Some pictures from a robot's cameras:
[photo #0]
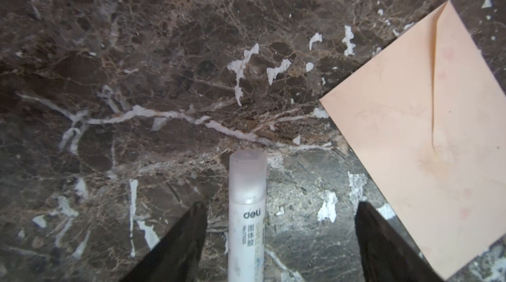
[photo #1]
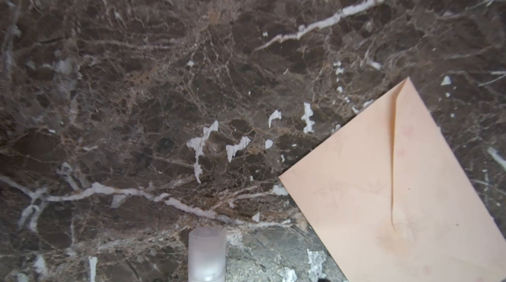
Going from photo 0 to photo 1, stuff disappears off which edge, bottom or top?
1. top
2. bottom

2

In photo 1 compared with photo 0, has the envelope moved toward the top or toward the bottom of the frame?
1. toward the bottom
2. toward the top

1

